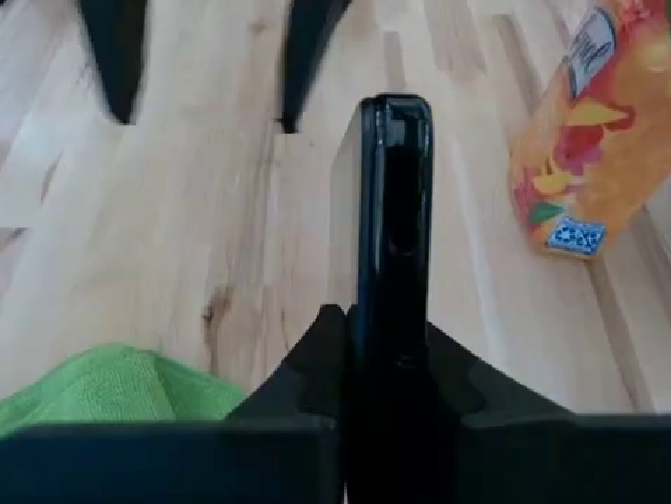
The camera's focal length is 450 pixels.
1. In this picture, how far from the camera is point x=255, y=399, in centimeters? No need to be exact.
6
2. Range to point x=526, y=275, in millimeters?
292
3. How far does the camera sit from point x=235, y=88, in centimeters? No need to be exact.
39
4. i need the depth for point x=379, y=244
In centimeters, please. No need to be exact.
7
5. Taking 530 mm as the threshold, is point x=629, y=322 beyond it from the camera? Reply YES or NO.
NO
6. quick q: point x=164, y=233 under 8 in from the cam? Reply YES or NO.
NO
